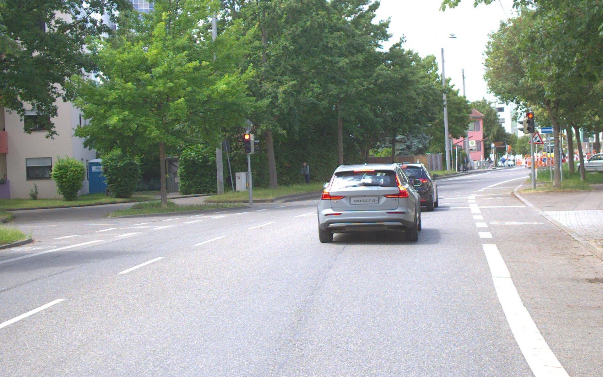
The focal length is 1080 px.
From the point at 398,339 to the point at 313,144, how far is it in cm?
6274

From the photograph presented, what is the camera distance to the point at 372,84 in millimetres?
65097

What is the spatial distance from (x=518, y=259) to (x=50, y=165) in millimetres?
47333

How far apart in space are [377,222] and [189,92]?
23.3 metres

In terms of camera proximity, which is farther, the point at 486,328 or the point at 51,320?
the point at 51,320

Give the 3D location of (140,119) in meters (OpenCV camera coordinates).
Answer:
(-6.14, -2.50, 41.69)

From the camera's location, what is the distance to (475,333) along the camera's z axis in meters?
9.63

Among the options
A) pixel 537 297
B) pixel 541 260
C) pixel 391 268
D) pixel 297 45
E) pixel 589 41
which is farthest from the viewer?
pixel 297 45

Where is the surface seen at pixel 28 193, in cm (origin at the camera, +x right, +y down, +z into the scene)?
(-1520, 52, 6042)

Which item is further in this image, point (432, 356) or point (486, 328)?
point (486, 328)

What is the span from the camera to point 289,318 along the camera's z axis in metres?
10.6

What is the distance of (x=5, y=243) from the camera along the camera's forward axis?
2456 centimetres

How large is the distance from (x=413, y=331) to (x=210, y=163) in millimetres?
53474

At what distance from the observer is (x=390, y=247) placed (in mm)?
18970

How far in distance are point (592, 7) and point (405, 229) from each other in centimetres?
588

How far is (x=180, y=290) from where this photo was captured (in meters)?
13.0

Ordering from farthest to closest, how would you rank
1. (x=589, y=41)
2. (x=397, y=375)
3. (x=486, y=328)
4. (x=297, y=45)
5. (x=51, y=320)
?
(x=297, y=45), (x=589, y=41), (x=51, y=320), (x=486, y=328), (x=397, y=375)

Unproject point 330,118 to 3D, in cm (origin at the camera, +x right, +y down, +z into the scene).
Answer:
(209, -443, 7293)

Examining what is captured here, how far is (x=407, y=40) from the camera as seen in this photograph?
68.6 m

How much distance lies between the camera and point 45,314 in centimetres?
1137

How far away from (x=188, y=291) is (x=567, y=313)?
4446 millimetres

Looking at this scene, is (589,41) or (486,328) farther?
(589,41)

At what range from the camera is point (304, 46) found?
53.2m
